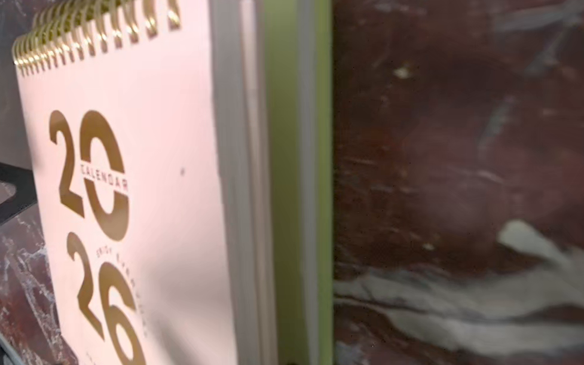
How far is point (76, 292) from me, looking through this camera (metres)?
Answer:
roughly 0.165 m
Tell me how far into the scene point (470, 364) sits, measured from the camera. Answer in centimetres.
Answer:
roughly 10.9 cm
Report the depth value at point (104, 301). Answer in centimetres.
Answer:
roughly 14.1 cm
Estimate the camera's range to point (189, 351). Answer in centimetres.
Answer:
roughly 9.9 cm
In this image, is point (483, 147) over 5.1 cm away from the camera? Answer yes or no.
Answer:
yes
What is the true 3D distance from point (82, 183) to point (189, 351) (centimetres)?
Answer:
roughly 7.1 cm
